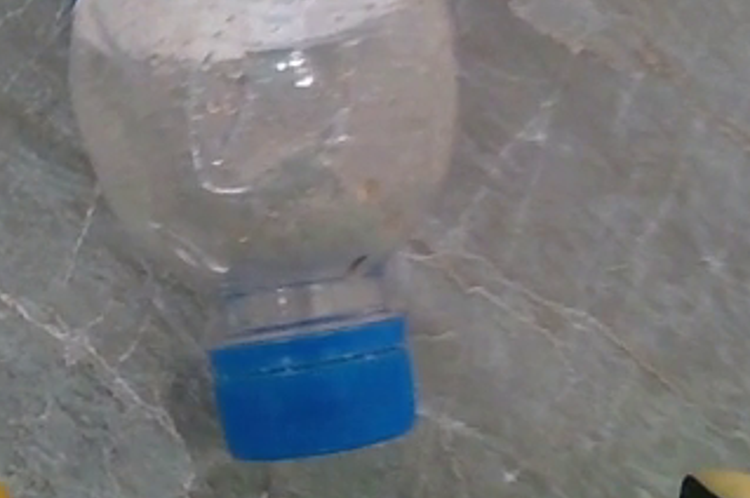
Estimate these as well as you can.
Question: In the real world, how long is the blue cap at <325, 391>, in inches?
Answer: Around 1 inch

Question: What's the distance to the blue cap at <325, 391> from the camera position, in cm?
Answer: Around 13 centimetres

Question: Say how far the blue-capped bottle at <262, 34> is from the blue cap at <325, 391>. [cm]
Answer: Around 5 centimetres

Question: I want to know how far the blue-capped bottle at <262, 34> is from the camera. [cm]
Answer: Around 12 centimetres

